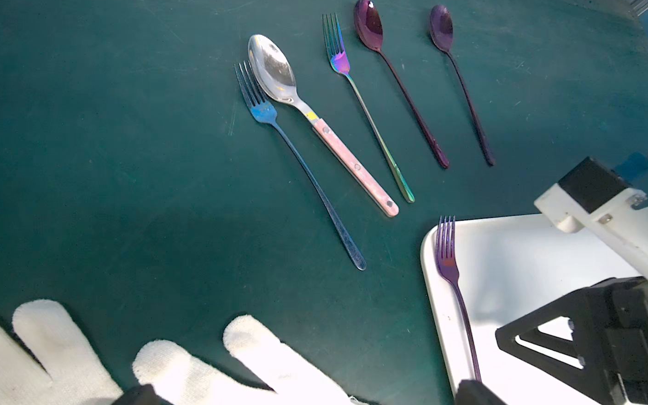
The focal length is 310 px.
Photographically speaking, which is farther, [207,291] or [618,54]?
[618,54]

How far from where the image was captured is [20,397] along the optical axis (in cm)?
17.5

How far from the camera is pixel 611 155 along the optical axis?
45.6 centimetres

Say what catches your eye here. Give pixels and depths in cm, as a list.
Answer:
- white glove (14, 370): 17.7 cm
- blue fork (262, 108): 29.2 cm
- green mat (110, 55): 26.5 cm
- pink-handled spoon (277, 70): 29.4 cm
- rainbow fork (336, 55): 34.3 cm

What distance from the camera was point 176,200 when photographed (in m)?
0.245

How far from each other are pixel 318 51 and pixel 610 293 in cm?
31.5

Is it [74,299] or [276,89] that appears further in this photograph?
[276,89]

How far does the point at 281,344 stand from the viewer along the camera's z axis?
9.21 inches

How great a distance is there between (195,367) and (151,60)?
248 mm

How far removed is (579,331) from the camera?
219 millimetres

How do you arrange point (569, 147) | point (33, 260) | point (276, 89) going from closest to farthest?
point (33, 260)
point (276, 89)
point (569, 147)

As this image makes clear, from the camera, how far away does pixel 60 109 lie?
0.237 m

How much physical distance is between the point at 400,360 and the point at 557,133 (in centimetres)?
36.3

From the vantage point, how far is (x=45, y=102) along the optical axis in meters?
0.235

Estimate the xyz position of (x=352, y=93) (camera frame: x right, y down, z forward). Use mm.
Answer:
(30, -110, 339)

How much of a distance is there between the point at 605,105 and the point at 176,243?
619 millimetres

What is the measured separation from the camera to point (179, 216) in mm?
242

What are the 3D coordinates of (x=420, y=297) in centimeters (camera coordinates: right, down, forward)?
(8.8, 8.2, 28.9)
